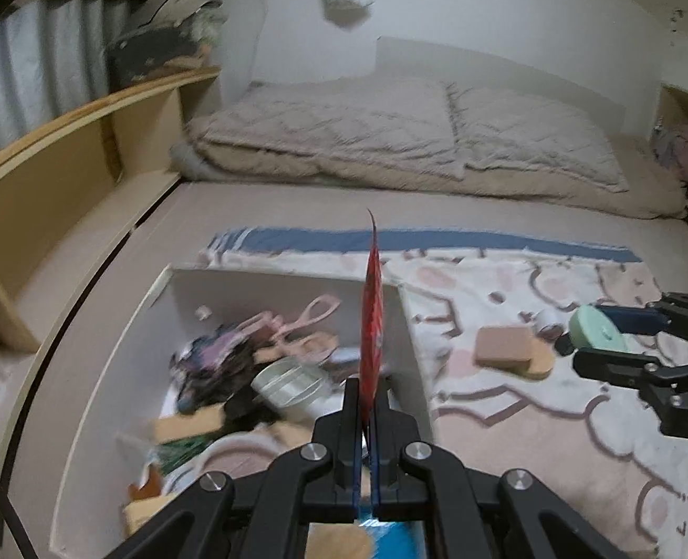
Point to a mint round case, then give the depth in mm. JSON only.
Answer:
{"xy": [594, 327], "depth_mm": 145}

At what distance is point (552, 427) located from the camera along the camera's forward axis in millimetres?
287

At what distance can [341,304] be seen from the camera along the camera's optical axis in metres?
0.346

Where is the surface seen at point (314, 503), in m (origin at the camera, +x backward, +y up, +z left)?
(-0.062, -0.052, 0.008)

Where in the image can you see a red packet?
(372, 314)

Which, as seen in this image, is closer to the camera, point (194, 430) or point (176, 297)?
point (194, 430)

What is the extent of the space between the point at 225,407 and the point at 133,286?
35.5 centimetres

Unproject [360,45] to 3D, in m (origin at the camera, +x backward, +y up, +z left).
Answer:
(-0.905, 0.815, -0.043)

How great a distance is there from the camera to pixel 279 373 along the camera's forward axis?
278 mm

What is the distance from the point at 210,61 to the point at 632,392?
1.436m

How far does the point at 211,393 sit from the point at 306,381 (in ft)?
0.302

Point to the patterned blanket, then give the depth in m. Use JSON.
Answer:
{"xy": [550, 419], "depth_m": 0.296}

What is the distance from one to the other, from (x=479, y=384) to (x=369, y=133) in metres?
0.669

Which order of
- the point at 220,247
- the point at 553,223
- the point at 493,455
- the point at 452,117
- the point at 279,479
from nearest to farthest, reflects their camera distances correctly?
the point at 279,479, the point at 493,455, the point at 220,247, the point at 553,223, the point at 452,117

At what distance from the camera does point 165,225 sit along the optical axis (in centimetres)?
62.1

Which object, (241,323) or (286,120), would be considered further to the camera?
(286,120)

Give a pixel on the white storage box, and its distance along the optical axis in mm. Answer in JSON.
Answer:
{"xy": [282, 282], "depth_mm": 333}

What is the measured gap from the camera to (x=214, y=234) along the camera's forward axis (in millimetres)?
595

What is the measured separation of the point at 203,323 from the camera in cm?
36.3

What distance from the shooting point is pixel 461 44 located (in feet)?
2.861

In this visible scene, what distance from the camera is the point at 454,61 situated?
91.1 cm
